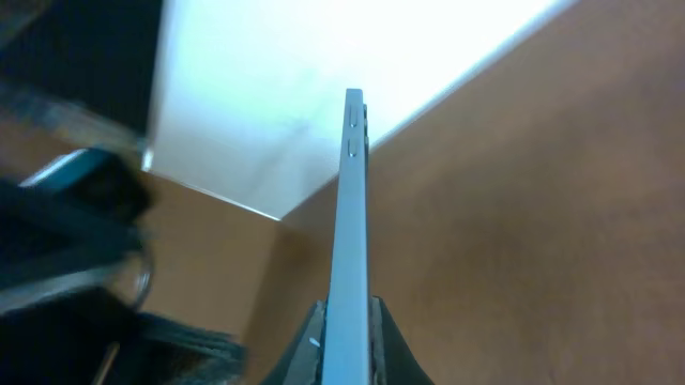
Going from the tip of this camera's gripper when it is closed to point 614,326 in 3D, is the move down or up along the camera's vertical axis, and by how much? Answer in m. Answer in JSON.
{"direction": "down", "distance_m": 0.048}

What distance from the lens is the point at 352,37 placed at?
461 mm

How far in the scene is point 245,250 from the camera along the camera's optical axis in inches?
35.27

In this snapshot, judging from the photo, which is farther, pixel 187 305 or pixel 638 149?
pixel 187 305

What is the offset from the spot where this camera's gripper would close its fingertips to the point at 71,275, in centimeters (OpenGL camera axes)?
(-8.1, 0.9, -0.9)

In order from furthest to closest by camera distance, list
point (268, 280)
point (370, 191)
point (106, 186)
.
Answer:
point (268, 280) → point (370, 191) → point (106, 186)

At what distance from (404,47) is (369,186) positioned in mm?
227

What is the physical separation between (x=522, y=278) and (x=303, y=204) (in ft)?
2.082

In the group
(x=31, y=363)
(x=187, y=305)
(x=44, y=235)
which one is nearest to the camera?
(x=44, y=235)

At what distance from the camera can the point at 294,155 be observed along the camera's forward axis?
0.709 metres

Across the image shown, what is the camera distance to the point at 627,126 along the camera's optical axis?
0.253m

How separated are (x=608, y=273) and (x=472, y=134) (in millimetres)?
220

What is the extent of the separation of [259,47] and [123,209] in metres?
0.366

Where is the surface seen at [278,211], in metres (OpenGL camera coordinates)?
(-0.161, -0.053, -0.927)

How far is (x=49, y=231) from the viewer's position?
11.3 cm

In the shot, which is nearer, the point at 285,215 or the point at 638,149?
the point at 638,149

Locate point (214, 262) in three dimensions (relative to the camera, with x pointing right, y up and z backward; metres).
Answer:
(-0.305, -0.175, -0.848)

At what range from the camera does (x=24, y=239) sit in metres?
0.111

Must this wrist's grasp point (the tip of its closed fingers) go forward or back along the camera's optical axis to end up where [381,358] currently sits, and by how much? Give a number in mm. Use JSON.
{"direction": "back", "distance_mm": 32}

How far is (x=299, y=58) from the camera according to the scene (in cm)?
50.5

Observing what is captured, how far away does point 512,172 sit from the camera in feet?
1.086

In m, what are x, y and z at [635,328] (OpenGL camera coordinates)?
(0.173, -0.081, -0.201)

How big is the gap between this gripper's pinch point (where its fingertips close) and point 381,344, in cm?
2.9

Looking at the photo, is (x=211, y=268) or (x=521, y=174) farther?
(x=211, y=268)

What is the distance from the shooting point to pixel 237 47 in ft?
1.676

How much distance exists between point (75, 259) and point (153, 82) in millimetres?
615

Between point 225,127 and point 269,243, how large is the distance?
372 millimetres
